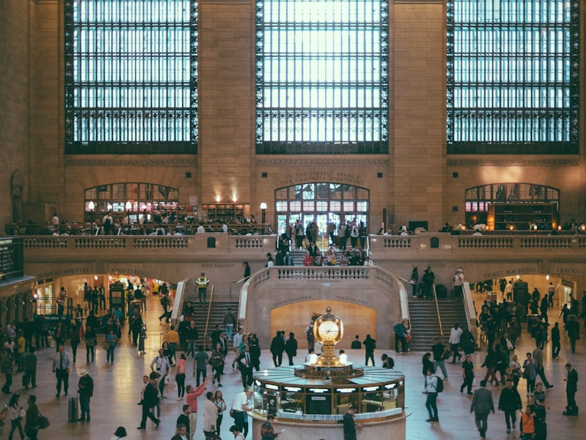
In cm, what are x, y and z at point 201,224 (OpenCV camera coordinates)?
(-418, 23, 4702)

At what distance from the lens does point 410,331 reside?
119 ft

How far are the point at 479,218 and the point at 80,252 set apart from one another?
20019 millimetres

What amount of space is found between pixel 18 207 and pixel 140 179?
6303 mm

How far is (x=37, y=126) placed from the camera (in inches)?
2033

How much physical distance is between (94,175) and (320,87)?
12249 millimetres

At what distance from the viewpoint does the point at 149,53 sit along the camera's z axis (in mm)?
52330

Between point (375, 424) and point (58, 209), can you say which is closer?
point (375, 424)

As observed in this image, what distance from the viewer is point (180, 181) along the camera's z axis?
170 feet

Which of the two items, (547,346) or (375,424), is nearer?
(375,424)

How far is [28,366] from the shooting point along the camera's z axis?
90.6 feet

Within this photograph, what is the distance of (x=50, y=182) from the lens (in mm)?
51748

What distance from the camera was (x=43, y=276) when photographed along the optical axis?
43.6m

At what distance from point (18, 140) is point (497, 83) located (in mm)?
23678

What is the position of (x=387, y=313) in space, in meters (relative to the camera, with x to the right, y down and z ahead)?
(3.48, 3.45, 37.88)

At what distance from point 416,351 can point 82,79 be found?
25496 mm

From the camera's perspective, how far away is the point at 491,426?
23450 mm

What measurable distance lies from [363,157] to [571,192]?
418 inches

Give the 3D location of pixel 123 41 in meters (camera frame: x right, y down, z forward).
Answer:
(-8.54, -9.00, 52.41)

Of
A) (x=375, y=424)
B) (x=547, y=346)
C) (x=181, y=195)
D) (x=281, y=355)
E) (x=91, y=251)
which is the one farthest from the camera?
(x=181, y=195)

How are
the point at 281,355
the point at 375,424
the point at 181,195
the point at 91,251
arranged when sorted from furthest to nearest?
the point at 181,195 > the point at 91,251 > the point at 281,355 > the point at 375,424

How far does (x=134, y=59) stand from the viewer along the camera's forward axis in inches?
2065

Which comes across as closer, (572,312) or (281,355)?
(281,355)
